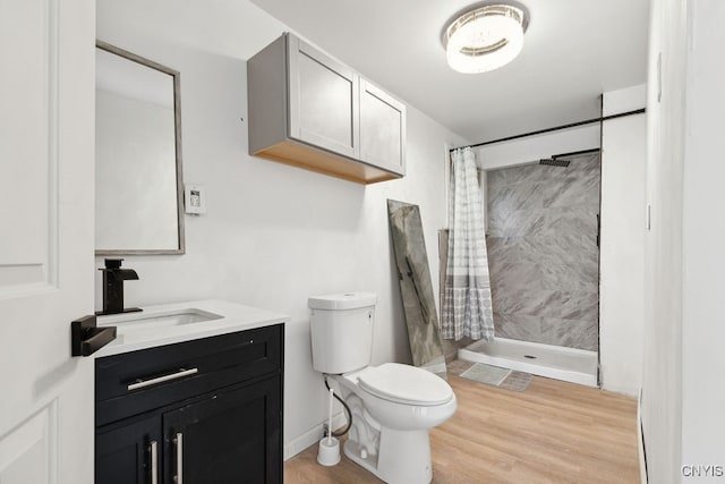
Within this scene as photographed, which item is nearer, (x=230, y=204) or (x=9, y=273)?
(x=9, y=273)

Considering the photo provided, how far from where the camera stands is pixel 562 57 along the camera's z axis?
83.6 inches

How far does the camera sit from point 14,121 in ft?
1.40

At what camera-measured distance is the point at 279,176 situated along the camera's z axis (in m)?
1.79

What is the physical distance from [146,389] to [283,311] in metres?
0.96

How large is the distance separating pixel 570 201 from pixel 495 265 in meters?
1.04

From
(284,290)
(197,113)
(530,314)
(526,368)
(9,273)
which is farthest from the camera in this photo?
(530,314)

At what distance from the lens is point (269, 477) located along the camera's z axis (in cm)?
111

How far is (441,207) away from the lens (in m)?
3.20

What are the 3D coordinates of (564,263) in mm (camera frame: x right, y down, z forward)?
(2154, 229, 3500)

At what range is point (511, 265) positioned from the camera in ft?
12.5

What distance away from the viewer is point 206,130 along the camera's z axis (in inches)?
59.1

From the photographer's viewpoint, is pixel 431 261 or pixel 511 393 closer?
pixel 511 393

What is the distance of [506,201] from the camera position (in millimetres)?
3848

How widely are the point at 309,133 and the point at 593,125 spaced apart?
2883 millimetres

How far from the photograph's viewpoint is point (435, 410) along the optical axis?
145 cm

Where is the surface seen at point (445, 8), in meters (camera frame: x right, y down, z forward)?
(0.43, -1.22, 1.71)

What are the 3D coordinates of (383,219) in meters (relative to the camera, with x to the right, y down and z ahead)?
(0.16, -0.18, 2.54)

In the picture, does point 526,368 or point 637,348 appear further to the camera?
point 526,368

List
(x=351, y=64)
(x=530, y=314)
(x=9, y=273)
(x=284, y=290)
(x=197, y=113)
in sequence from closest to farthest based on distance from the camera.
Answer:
(x=9, y=273)
(x=197, y=113)
(x=284, y=290)
(x=351, y=64)
(x=530, y=314)

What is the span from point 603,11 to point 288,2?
165cm

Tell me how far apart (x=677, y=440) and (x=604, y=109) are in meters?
2.87

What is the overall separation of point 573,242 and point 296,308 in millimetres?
3063
